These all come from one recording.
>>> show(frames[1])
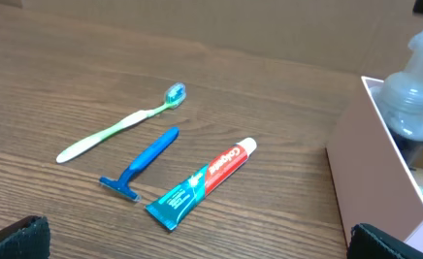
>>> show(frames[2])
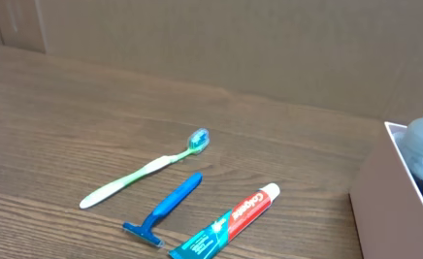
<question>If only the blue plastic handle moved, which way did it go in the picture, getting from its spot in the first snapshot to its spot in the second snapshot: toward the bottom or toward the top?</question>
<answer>Toward the bottom.</answer>
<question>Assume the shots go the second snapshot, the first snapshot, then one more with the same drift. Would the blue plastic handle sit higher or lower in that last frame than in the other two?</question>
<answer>Higher.</answer>
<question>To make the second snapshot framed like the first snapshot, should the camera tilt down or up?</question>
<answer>Down.</answer>
